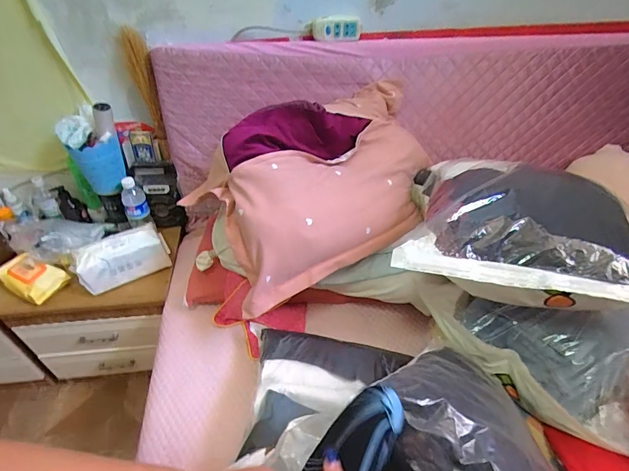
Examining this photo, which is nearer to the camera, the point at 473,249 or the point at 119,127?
the point at 473,249

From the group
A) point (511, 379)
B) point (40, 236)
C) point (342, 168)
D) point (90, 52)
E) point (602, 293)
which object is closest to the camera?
point (602, 293)

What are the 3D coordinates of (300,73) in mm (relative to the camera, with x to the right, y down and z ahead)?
(-36, -417, 975)

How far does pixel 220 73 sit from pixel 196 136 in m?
0.177

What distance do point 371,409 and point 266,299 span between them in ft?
1.251

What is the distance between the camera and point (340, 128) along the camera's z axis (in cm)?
90.8

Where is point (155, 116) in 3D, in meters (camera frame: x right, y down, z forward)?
(-0.437, -0.327, 1.044)

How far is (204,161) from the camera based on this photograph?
1.066m

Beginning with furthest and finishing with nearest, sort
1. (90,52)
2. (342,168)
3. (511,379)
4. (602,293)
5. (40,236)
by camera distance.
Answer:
1. (40,236)
2. (90,52)
3. (342,168)
4. (511,379)
5. (602,293)

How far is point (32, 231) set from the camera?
1090mm

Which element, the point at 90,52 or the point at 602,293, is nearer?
the point at 602,293

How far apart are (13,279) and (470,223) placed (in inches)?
44.01

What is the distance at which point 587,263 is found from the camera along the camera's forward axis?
1.890 feet

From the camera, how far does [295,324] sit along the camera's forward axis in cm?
95.2

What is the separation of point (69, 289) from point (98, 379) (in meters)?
0.465

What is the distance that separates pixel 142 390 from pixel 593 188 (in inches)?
55.46

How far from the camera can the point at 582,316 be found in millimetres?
696

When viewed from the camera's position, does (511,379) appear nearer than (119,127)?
Yes

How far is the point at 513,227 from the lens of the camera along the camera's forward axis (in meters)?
0.612

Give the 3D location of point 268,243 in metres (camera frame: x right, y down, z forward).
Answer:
(-0.091, 0.017, 0.753)

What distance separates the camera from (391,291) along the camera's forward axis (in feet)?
2.895

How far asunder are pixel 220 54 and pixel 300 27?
0.215 meters

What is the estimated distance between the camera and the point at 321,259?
0.793 m
